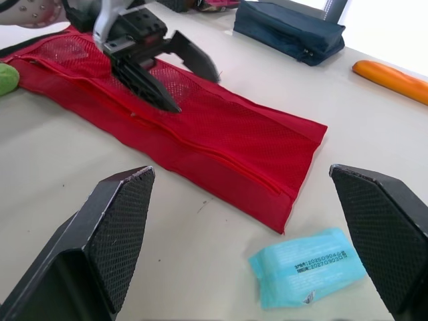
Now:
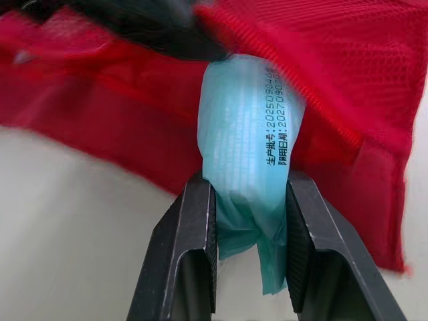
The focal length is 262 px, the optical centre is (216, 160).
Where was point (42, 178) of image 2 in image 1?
[132, 156]
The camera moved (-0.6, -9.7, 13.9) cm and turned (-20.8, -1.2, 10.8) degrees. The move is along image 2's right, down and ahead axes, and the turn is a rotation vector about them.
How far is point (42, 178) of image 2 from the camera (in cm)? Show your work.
Same point in image 1: (132, 156)
Lens distortion: small
Without the rotation = (132, 156) rotated by (20.8, 1.2, -10.8) degrees = (124, 74)
Shift in y = 74 - 178 = -104 px
Pixels from centre = 74 - 160 = -86 px
Depth = (focal length · move down - pixels from centre · move ahead) / shift = (262 · (-9.7) - (-86) · 13.9) / (-104) = (-2541.4 - (-1195.4)) / (-104) = -1346 / (-104) = 12.9 cm
